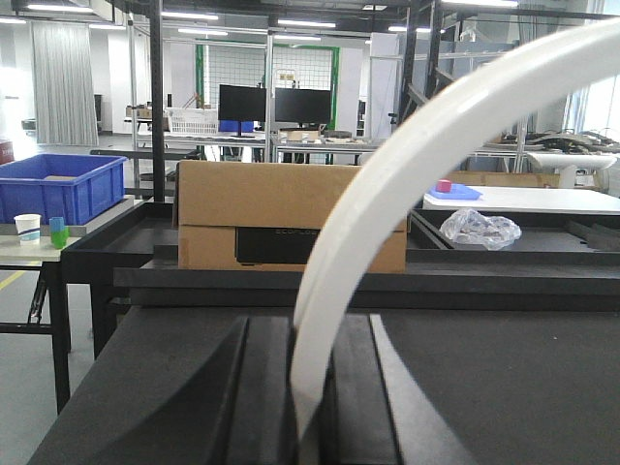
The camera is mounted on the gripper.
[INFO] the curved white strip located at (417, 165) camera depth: 7.5 cm.
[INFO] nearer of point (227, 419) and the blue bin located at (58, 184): Point (227, 419).
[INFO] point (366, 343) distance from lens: 9.2 cm.
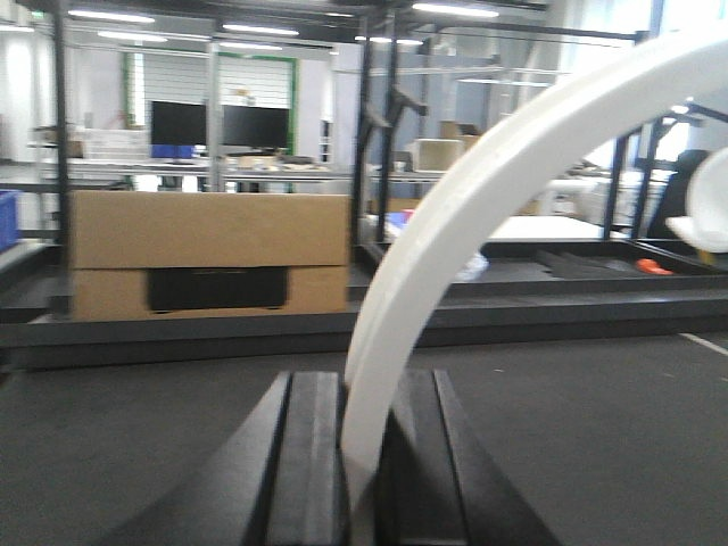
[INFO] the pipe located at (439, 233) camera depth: 7.9 cm.
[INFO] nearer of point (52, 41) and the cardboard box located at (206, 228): The cardboard box located at (206, 228).
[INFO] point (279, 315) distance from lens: 97.1 cm.
